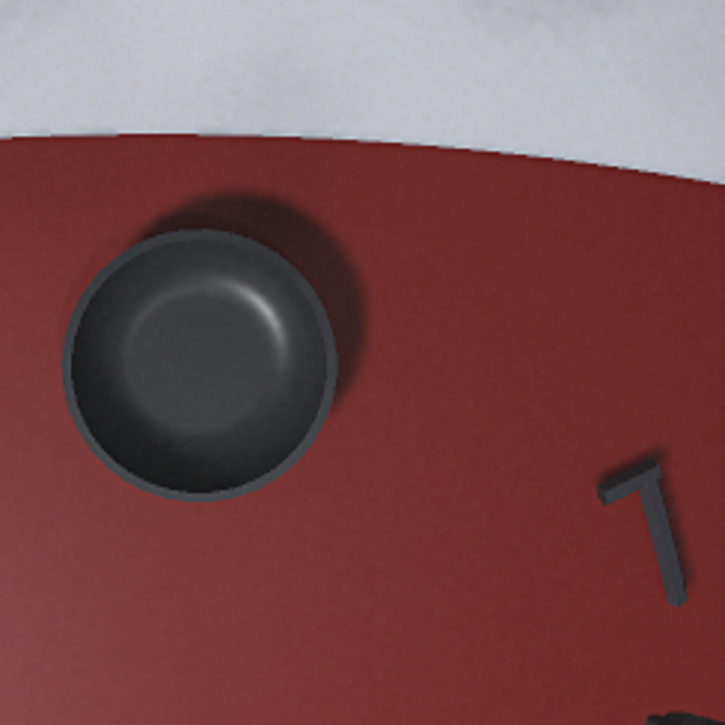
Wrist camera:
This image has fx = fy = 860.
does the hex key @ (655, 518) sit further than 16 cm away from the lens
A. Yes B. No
A
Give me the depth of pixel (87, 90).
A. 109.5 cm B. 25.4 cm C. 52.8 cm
B
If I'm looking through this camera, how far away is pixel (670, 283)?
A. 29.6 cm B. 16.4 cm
A
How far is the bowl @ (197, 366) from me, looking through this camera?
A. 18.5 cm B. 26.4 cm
B
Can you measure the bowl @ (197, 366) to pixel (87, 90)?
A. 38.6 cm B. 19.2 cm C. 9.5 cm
C
